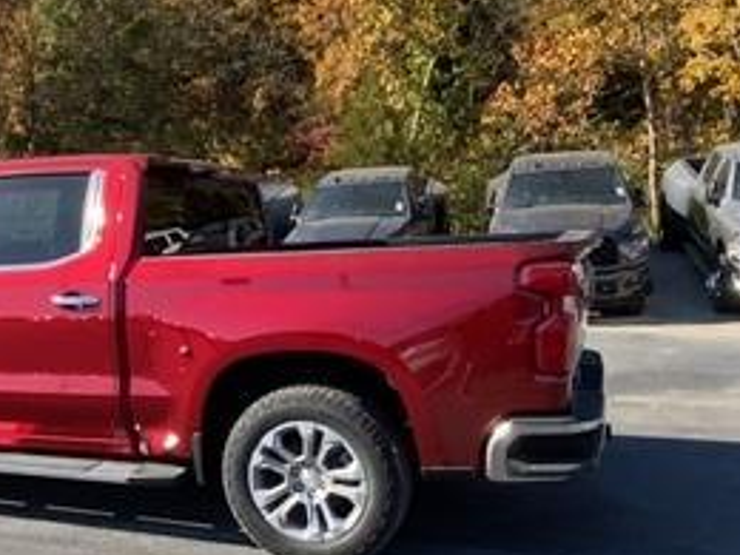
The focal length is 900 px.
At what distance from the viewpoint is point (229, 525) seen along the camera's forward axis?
4621 mm

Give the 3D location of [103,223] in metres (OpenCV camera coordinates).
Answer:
(-1.32, -0.27, 4.33)

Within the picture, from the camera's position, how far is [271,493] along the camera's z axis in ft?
13.5

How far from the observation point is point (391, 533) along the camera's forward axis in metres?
4.04

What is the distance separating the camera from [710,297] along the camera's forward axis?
11508 mm

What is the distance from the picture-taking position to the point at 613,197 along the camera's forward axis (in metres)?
12.0

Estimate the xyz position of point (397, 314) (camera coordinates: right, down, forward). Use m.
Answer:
(0.10, 0.16, 3.91)

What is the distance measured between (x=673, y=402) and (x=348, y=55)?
532 inches

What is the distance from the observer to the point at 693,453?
229 inches

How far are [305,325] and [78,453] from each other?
1.43 metres

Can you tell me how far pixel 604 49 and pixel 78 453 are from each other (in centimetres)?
1455

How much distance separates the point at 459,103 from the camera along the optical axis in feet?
61.6

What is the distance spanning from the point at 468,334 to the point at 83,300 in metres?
1.83

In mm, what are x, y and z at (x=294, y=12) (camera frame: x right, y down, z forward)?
(-2157, -7191, 25078)

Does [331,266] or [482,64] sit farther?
[482,64]

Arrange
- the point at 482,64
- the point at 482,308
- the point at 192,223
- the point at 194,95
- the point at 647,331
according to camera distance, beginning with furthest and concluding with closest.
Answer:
the point at 194,95
the point at 482,64
the point at 647,331
the point at 192,223
the point at 482,308

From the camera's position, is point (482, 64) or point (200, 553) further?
point (482, 64)

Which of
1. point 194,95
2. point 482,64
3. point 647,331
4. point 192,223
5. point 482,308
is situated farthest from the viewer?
point 194,95

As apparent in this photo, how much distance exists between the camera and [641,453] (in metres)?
5.81

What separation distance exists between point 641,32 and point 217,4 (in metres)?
14.9

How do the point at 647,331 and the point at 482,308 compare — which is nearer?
the point at 482,308

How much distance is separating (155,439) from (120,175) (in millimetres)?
1333

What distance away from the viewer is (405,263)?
3958mm
